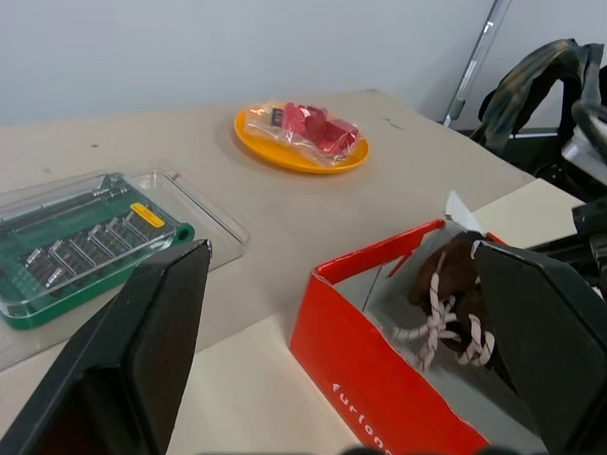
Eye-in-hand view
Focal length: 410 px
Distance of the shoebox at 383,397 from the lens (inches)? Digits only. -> 9.3
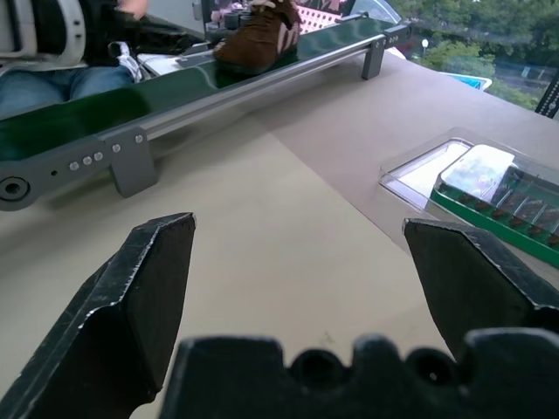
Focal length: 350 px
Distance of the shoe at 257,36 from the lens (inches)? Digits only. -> 15.9
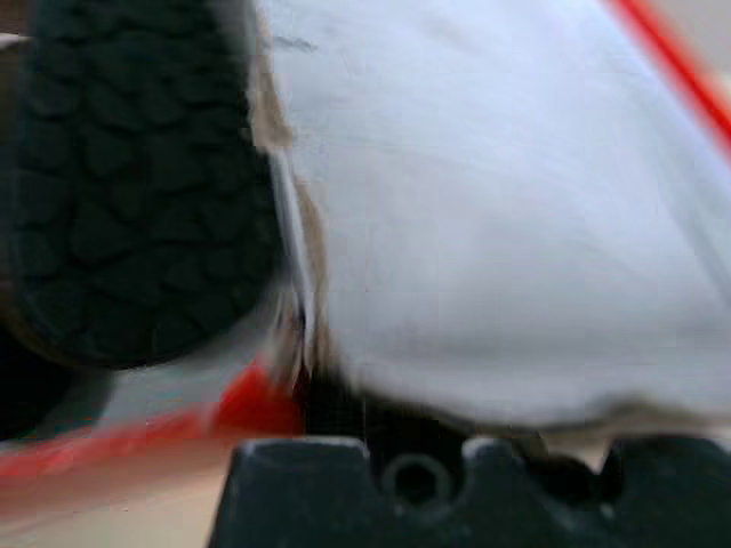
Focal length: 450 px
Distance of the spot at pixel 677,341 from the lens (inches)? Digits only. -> 4.4
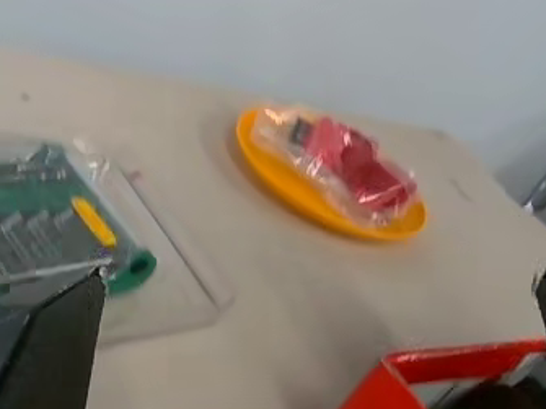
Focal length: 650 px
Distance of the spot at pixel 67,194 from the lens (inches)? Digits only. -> 14.7
